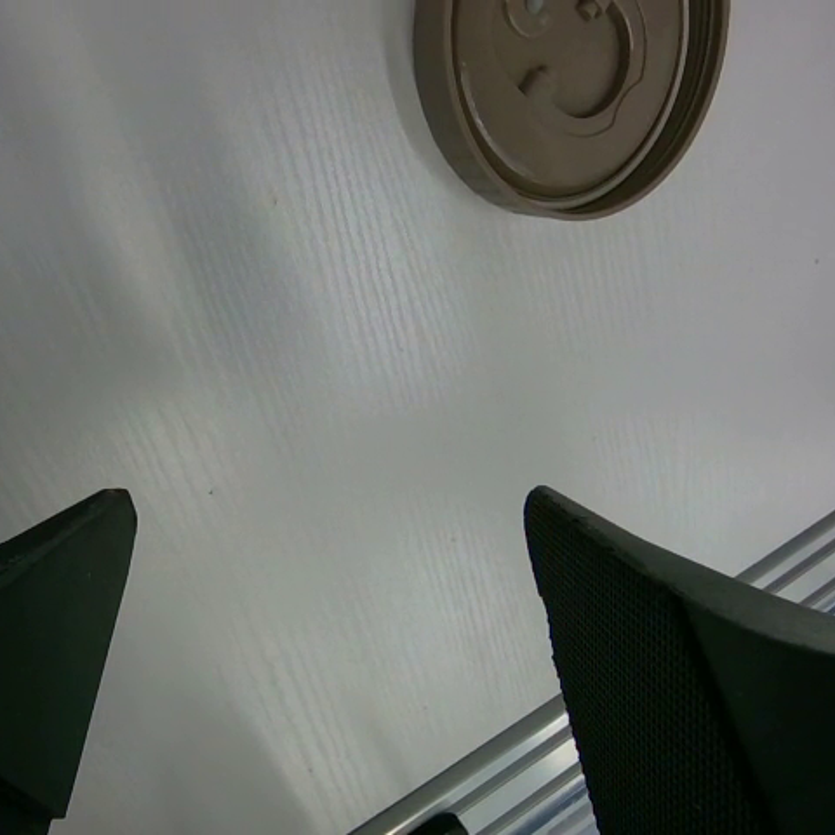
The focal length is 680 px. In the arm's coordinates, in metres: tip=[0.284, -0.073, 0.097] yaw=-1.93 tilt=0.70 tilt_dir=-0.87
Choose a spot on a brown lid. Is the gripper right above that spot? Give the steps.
Brown lid: at (562, 105)
Going straight down, the gripper lands at: (229, 415)
Gap right in the picture ≈ 0.121 m
Gap up in the picture ≈ 0.100 m
Picture right, in the arm's axes = (cos(yaw), sin(yaw)) = (cos(-1.93), sin(-1.93)) = (-0.352, -0.936)
Picture up, in the arm's axes = (-sin(yaw), cos(yaw)) = (0.936, -0.352)
Move = gap right × picture right + gap up × picture up = 0.121 × (-0.352, -0.936) + 0.100 × (0.936, -0.352) = (0.051, -0.148) m
Goal = tip + move = (0.284, -0.073) + (0.051, -0.148) = (0.335, -0.221) m
Distance to move = √(0.051² + (-0.148)²) = 0.157 m
Lined up (within 0.02 m)? 0.157 ≥ 0.02, so no
